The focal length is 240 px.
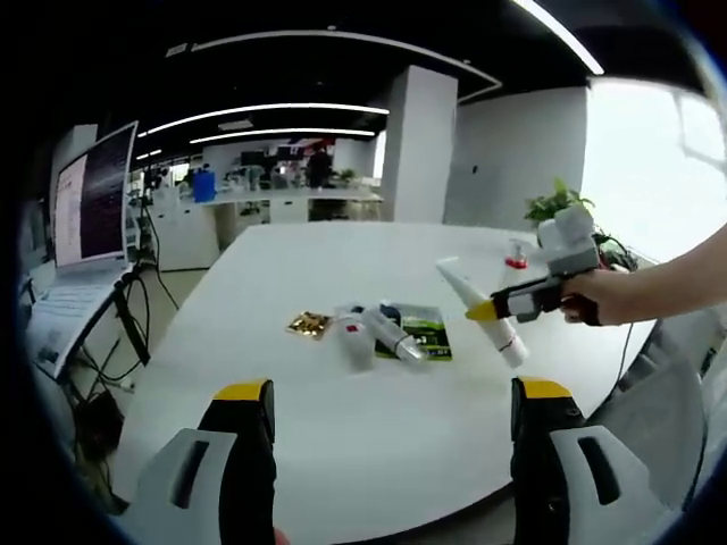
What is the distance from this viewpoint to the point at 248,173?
3.998 metres

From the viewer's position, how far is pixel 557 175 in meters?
1.869

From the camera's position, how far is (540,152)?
6.538 ft

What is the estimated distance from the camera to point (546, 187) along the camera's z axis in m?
2.023

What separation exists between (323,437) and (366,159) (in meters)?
6.015

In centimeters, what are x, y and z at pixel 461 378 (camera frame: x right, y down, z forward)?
(10.4, 13.9, 30.5)

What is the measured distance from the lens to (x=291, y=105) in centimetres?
351.8

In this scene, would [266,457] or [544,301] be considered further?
[544,301]

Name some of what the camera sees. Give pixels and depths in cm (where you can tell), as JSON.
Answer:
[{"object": "gold packet", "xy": [308, 325], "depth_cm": 38.4}, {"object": "green-black sachet", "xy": [425, 332], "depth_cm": 39.6}, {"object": "potted plant", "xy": [557, 207]}, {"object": "computer monitor", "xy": [91, 187]}, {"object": "silvery tube", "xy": [392, 333], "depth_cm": 34.4}]

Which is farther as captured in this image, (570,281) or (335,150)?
(335,150)

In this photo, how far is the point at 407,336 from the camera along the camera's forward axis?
337 mm

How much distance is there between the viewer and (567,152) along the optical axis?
66.29 inches

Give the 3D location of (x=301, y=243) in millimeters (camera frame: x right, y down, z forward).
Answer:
(-295, -123, 785)

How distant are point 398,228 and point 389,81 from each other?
3.397 meters

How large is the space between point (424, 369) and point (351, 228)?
0.827 m

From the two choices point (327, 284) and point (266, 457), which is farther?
point (327, 284)

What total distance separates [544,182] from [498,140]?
3.076ft

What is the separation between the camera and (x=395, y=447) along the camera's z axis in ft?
0.672
